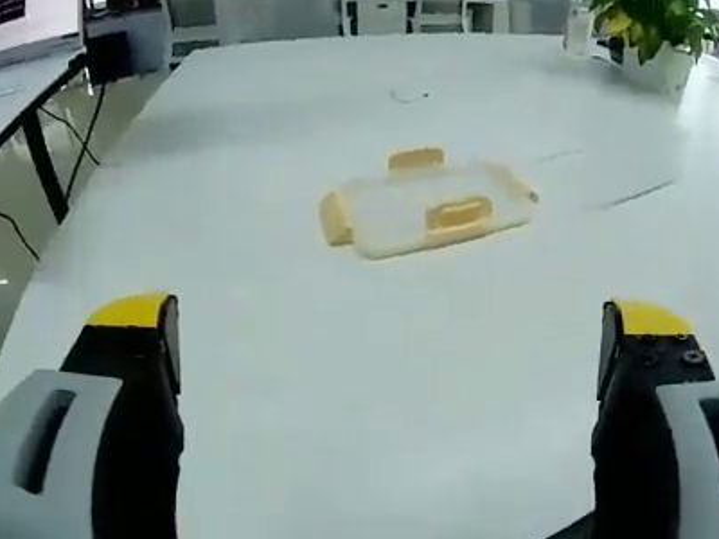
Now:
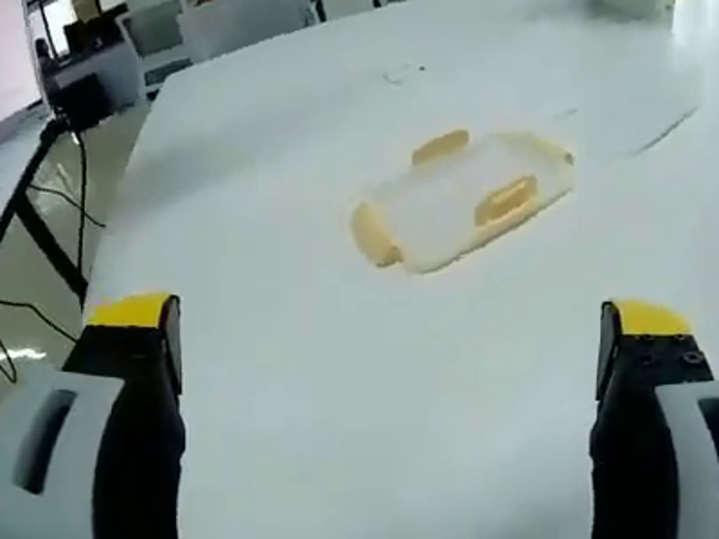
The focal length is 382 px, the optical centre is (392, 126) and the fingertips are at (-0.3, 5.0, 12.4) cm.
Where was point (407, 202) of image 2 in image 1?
[371, 198]
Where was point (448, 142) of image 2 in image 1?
[423, 156]
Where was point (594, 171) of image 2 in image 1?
[557, 213]
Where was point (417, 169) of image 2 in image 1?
[392, 174]
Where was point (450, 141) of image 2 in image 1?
[425, 155]
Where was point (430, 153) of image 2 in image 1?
[405, 162]
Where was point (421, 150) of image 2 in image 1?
[397, 157]
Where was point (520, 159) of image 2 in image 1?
[488, 185]
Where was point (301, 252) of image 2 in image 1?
[268, 220]
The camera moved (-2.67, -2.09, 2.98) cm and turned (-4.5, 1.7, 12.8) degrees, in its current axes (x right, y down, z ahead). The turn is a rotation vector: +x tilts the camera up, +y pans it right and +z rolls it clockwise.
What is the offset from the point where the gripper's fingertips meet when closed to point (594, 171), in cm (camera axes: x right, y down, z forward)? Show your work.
Match in image 1: (557, 213)
Lens distortion: too large to triangulate
Depth ~ 31.6 cm
Right of the camera ~ 18.6 cm
Down from the camera ~ 4.1 cm
Offset = (right, down, depth) - fingertips = (18.6, 4.1, 31.6) - (-0.3, 5.0, 12.4) = (18.9, -0.9, 19.2) cm
Between the fingers? no
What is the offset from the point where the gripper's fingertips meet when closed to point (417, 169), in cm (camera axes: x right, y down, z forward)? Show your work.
Match in image 1: (392, 174)
Lens distortion: small
Corrected for the turn = (392, 174) rotated by (4.5, -1.7, -12.8) degrees = (388, 144)
Disparity in x = 388 - 417 = -29 px
Pixels from centre = 388 - 392 = -4 px
Depth = (focal length * move right - pixels from centre * move ahead) / disparity = (382 * (-2.67) - (-4) * 2.98) / (-29) = (-1019.94 - (-11.92)) / (-29) = -1008.02 / (-29) = 34.8 cm
Right of the camera = (x - centre x) * depth / focal length = (417 - 392) * 34.8 / 382 = 2.3 cm
Down from the camera = (y - centre y) * depth / focal length = (169 - 126) * 34.8 / 382 = 3.9 cm
Offset = (right, down, depth) - fingertips = (2.3, 3.9, 34.8) - (-0.3, 5.0, 12.4) = (2.6, -1.1, 22.4) cm
Between the fingers? no
